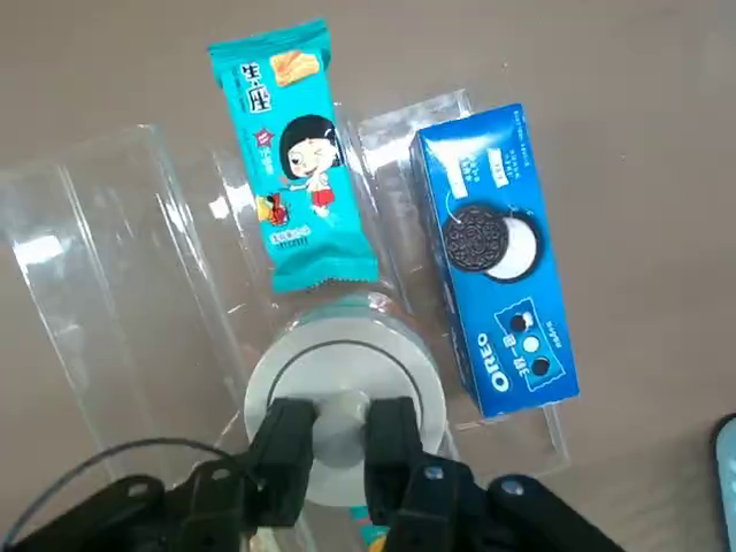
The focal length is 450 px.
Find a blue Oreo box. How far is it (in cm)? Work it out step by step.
Location: (474, 161)
Opposite edges: (463, 118), (529, 406)
Apparent size = √((529 - 463)² + (406 - 118)²) = 295 px
Physical size ≈ 17.2 cm
Distance from the camera = focal length × physical size / apparent size = 450 × 17.2 / 295 = 26.2 cm
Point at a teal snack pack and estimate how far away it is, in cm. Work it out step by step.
Location: (271, 74)
Opposite edges: (266, 33), (324, 281)
Apparent size = √((324 - 266)² + (281 - 33)²) = 255 px
Physical size ≈ 11.9 cm
Distance from the camera = focal length × physical size / apparent size = 450 × 11.9 / 255 = 21.0 cm
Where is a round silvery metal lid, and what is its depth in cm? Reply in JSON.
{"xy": [338, 362], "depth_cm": 16.5}
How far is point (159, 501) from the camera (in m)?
0.10
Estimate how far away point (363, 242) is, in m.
0.22
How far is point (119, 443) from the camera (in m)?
0.35
